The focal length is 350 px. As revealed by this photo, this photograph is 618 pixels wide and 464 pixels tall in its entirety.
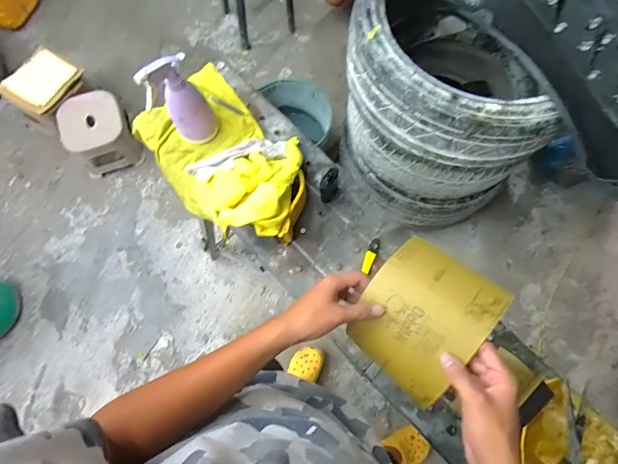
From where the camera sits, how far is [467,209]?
4.077ft

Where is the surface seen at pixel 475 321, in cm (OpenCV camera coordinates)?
(19.0, 10.2, 40.5)

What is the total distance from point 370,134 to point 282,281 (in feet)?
1.92

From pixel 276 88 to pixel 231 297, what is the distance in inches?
30.77

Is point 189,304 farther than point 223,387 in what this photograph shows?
Yes

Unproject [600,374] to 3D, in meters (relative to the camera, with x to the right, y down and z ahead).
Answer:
(1.048, 0.512, 1.272)

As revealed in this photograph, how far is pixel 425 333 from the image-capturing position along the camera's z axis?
0.42m

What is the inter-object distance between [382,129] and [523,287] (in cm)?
89.4

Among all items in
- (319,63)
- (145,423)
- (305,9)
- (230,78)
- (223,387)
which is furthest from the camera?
(305,9)

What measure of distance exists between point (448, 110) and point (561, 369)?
109.0 centimetres

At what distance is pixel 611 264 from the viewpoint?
4.525ft

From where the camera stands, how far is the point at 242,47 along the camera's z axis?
1661mm

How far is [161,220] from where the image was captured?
1.40 metres

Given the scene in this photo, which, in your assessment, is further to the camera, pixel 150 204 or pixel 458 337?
pixel 150 204

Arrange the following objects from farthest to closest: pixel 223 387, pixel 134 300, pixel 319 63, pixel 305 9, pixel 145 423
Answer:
pixel 305 9
pixel 319 63
pixel 134 300
pixel 223 387
pixel 145 423

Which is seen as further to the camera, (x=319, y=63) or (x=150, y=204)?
(x=319, y=63)

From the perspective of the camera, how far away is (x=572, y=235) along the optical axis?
1.40 m

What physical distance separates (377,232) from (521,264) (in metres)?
0.97

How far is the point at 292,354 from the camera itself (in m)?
1.26

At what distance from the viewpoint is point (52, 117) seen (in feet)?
4.50

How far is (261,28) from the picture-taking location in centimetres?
174.3

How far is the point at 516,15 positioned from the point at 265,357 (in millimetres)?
945

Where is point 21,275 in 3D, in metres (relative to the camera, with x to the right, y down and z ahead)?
(-1.033, 0.156, 1.286)
